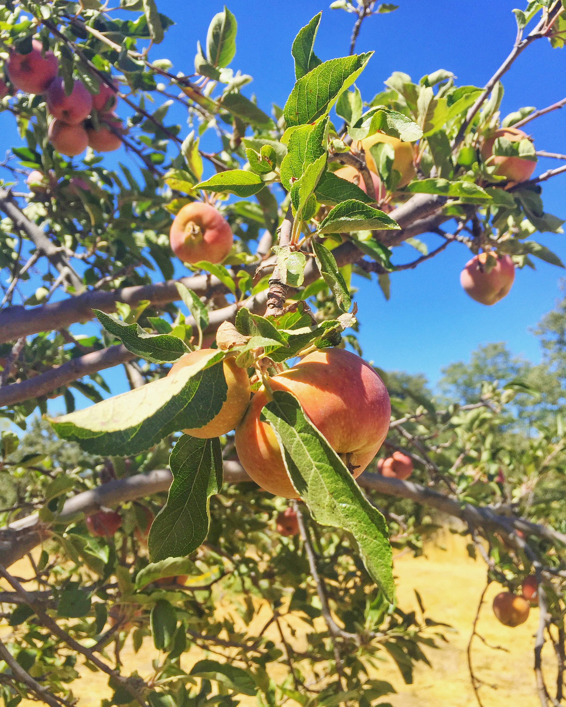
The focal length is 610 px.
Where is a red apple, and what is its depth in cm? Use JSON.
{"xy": [326, 408], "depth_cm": 27.6}
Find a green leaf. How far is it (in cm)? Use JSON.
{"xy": [330, 486], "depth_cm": 23.3}
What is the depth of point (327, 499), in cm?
23.2
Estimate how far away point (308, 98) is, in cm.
28.9
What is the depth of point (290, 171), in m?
0.28
